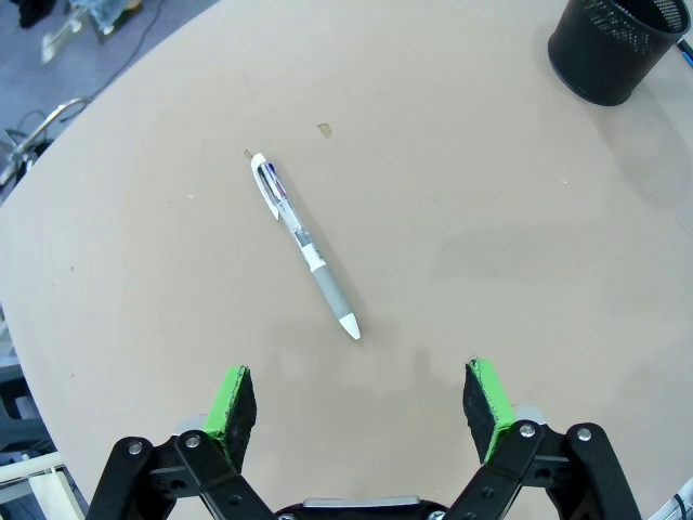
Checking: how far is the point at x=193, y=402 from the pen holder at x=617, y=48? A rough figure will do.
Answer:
37 centimeters
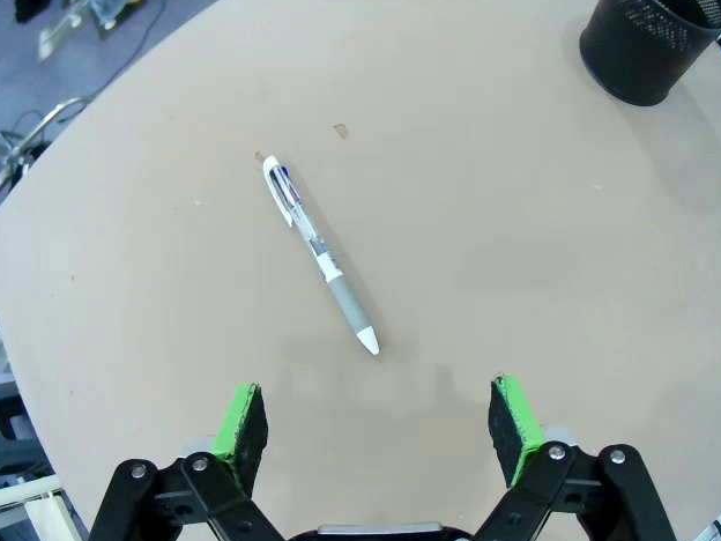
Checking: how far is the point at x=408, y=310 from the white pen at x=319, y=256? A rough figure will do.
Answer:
6 centimeters
